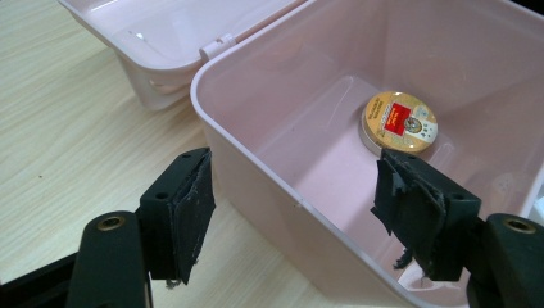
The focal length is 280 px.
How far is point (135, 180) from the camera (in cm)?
24.5
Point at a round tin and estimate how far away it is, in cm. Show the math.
Position in the image: (399, 122)
Edge pixels: (359, 123), (435, 121)
Span in pixels = √((435 − 359)² + (123 − 121)²) = 76 px
Actual span ≈ 7.2 cm
Depth = focal length × actual span / span in pixels = 280 × 7.2 / 76 = 26.5 cm
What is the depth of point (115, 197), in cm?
23.7
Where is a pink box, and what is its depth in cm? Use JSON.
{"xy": [270, 96], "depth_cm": 22.3}
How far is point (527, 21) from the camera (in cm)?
19.1
